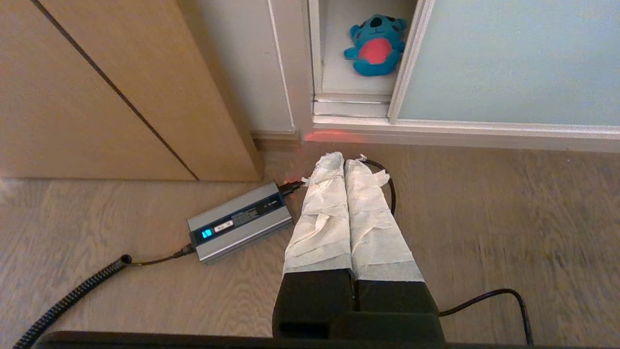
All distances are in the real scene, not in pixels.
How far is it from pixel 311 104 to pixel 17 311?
82.0cm

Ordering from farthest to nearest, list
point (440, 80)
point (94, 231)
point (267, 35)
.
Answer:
point (94, 231) > point (440, 80) > point (267, 35)

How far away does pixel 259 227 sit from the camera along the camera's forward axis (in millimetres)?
711

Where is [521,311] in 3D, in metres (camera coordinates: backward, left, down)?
(-0.655, -0.448, 0.283)

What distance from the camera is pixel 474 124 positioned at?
774mm

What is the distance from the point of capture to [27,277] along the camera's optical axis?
2.461ft

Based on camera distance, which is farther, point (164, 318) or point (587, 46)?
point (164, 318)

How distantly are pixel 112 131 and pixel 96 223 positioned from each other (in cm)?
32.8

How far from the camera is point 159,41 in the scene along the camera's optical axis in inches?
15.80

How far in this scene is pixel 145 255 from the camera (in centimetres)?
75.3

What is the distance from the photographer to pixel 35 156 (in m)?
0.71

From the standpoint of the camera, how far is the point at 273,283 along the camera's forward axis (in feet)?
2.31

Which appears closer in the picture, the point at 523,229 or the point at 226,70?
the point at 226,70

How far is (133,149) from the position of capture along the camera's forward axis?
0.66 m

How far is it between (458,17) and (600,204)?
605mm

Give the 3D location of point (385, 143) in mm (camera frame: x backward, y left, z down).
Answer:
(-841, -204, -90)

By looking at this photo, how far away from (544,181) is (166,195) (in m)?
0.95

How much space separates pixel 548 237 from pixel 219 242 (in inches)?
29.57

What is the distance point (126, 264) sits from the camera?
0.72 m

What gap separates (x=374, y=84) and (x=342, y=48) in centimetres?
15.0

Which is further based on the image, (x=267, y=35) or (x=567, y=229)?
(x=567, y=229)

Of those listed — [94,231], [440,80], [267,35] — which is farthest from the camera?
[94,231]

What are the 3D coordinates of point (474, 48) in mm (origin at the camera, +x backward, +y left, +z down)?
(-567, -299, -233)
